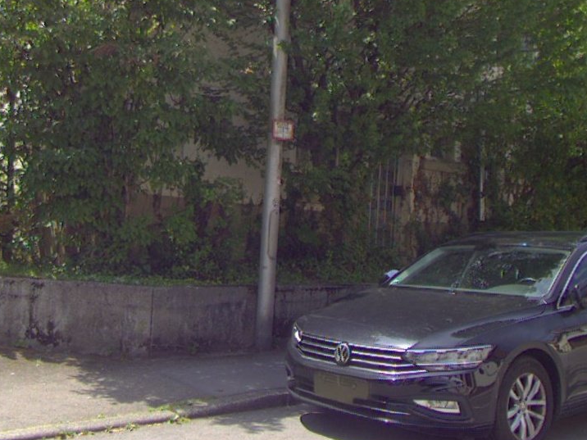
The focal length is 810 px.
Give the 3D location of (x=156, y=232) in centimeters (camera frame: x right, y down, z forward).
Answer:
(-169, 14, 979)

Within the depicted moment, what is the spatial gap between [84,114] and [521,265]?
462 centimetres

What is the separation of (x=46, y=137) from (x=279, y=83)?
2524 mm

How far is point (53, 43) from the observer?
296 inches

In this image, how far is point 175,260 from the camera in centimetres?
888

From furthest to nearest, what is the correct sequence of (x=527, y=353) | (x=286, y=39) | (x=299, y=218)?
(x=299, y=218) > (x=286, y=39) > (x=527, y=353)

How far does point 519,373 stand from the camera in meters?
5.84

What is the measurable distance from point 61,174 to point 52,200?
1.70 feet

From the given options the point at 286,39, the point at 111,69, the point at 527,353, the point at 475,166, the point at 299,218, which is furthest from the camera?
the point at 475,166

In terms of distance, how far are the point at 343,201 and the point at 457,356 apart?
5085mm

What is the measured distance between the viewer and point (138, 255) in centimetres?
856

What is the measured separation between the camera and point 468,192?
1430cm

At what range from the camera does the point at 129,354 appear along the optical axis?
25.4 feet

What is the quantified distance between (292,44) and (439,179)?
14.8ft

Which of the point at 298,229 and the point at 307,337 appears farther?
the point at 298,229

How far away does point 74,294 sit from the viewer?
7770mm

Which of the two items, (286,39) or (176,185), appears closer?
(176,185)

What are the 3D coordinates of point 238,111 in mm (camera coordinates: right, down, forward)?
(-660, -1206, 9355)

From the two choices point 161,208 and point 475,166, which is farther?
point 475,166

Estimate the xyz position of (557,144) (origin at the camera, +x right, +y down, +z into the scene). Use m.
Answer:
(3.76, -1.06, 12.83)

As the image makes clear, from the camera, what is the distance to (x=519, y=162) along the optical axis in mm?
12638

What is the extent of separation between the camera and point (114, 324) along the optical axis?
7.73 m

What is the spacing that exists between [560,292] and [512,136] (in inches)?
261
